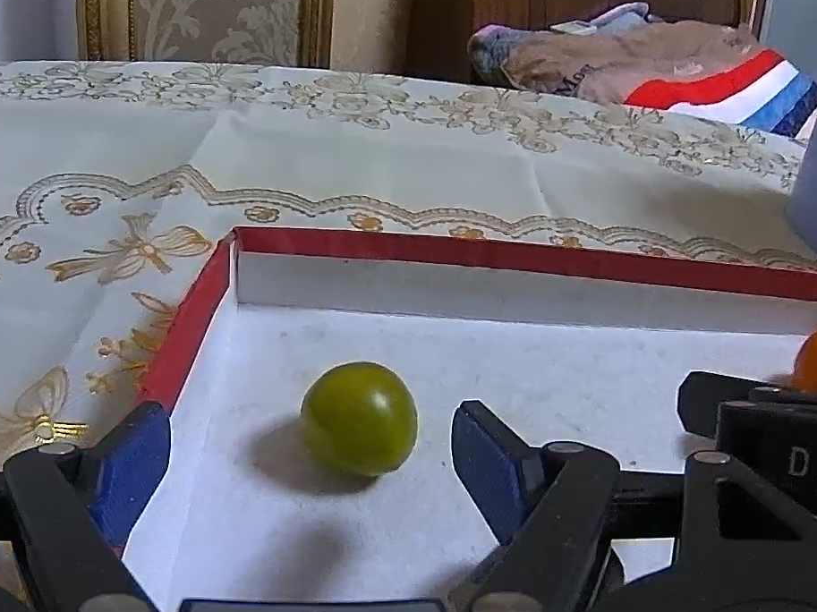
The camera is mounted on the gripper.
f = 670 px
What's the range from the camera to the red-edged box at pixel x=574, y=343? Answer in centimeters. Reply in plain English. From where the picture was taken, the red-edged box at pixel x=574, y=343 is about 26.0cm away.
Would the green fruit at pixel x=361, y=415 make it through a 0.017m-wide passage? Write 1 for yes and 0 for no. 0
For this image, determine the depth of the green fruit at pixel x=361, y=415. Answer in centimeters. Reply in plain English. The green fruit at pixel x=361, y=415 sits 18.7cm from the camera.
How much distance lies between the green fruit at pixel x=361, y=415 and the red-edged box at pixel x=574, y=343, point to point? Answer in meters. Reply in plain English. As the crow flies, the green fruit at pixel x=361, y=415 to the red-edged box at pixel x=574, y=343 is 0.120m.
